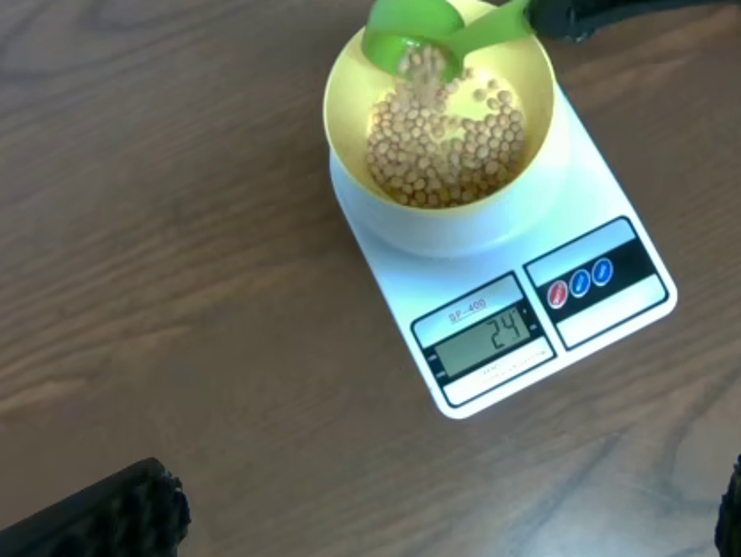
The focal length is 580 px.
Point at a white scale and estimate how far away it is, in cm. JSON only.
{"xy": [506, 313], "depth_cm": 32.9}
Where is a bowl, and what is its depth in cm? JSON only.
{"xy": [442, 233], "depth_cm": 29.2}
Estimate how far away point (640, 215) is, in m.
0.354
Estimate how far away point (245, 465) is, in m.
0.343
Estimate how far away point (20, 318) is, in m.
0.375
